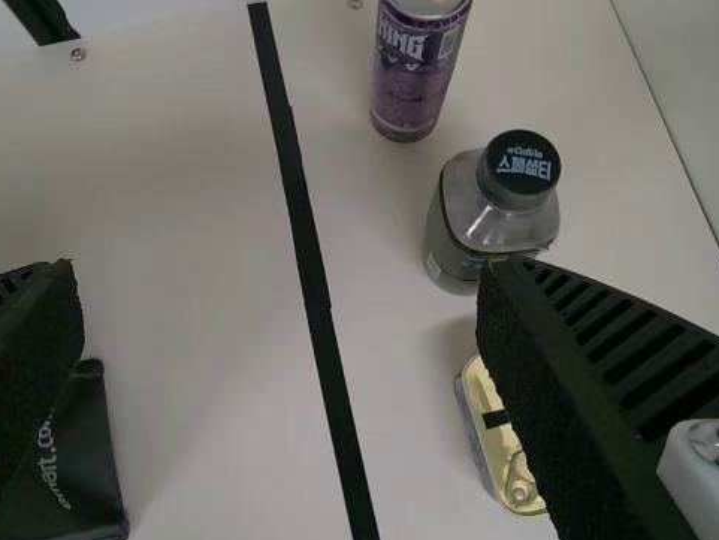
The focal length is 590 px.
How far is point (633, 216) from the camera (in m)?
0.459
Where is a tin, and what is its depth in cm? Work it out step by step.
Location: (501, 442)
Opposite edges: (463, 368), (522, 515)
Span in pixels = √((522 − 463)² + (515 − 368)²) = 158 px
Actual span ≈ 9.2 cm
Depth = focal length × actual span / span in pixels = 590 × 9.2 / 158 = 34.4 cm
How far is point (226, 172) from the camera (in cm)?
48.5
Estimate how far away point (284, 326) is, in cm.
44.1
